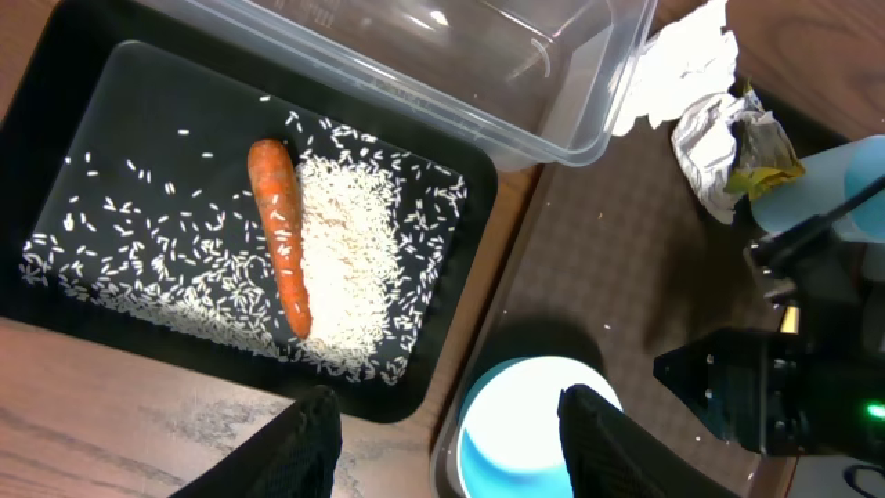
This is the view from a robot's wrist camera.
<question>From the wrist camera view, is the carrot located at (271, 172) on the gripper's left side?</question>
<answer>Yes</answer>
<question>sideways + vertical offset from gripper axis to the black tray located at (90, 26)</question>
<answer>Left by 20.7cm, up by 7.5cm</answer>
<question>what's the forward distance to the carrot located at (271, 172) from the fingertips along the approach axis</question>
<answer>19.8cm</answer>
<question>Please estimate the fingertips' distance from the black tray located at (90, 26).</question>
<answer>31.1cm</answer>
